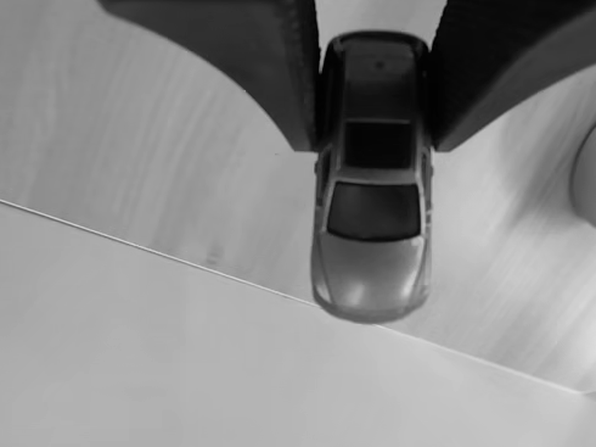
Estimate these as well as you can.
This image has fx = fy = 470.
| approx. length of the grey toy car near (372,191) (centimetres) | 7 |
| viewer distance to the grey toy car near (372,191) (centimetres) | 10 |
